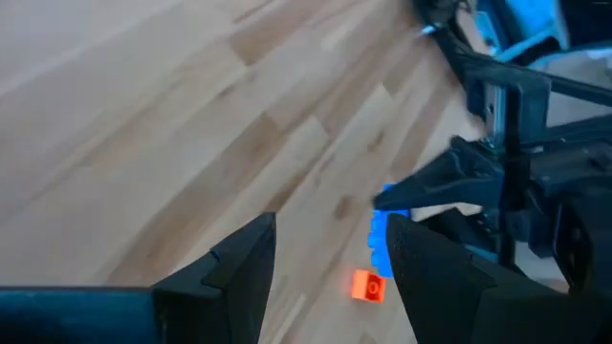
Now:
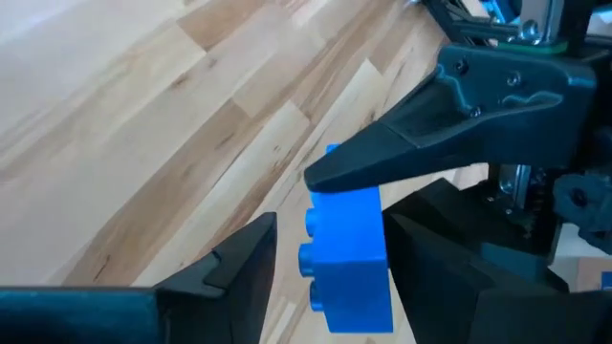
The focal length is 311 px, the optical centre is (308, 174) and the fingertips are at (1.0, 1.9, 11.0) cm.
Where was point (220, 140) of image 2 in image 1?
[253, 148]
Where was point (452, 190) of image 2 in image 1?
[459, 215]
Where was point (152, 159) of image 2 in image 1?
[197, 159]
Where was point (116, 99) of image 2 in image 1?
[172, 104]
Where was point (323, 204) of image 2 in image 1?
[380, 216]
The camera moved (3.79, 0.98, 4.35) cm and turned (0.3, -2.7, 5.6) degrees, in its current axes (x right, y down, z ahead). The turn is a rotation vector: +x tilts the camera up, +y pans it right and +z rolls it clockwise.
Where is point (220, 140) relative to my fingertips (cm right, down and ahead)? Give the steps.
Match in image 1: (253, 148)
Lens distortion: small
With the camera's turn undone = (253, 148) rotated by (-0.3, 2.7, -5.6) degrees = (266, 155)
Disparity in x = 266 - 220 = 46 px
Pixels from centre = 266 - 308 = -42 px
Depth = (focal length * move right - pixels from centre * move ahead) / disparity = (311 * 3.79 - (-42) * 4.35) / 46 = (1178.69 - (-182.7)) / 46 = 1361.39 / 46 = 29.6 cm
Right of the camera = (x - centre x) * depth / focal length = (220 - 308) * 29.6 / 311 = -8.4 cm
Down from the camera = (y - centre y) * depth / focal length = (140 - 174) * 29.6 / 311 = -3.2 cm
Offset = (right, down, depth) - fingertips = (-8.4, -3.2, 29.6) - (1.0, 1.9, 11.0) = (-9.4, -5.1, 18.6) cm
Would the fingertips close on that exact spot? no
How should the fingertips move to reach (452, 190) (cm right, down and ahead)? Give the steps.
Match in image 1: (459, 215)
Lens distortion: small
With the camera's turn undone = (459, 215) rotated by (-0.3, 2.7, -5.6) degrees = (481, 202)
Disparity in x = 481 - 452 = 29 px
Pixels from centre = 481 - 308 = 173 px
Depth = (focal length * move right - pixels from centre * move ahead) / disparity = (311 * 3.79 - 173 * 4.35) / 29 = (1178.69 - 752.55) / 29 = 426.14 / 29 = 14.7 cm
Right of the camera = (x - centre x) * depth / focal length = (452 - 308) * 14.7 / 311 = 6.8 cm
Down from the camera = (y - centre y) * depth / focal length = (190 - 174) * 14.7 / 311 = 0.8 cm
Offset = (right, down, depth) - fingertips = (6.8, 0.8, 14.7) - (1.0, 1.9, 11.0) = (5.8, -1.1, 3.7) cm
Would the fingertips close on that exact spot? no
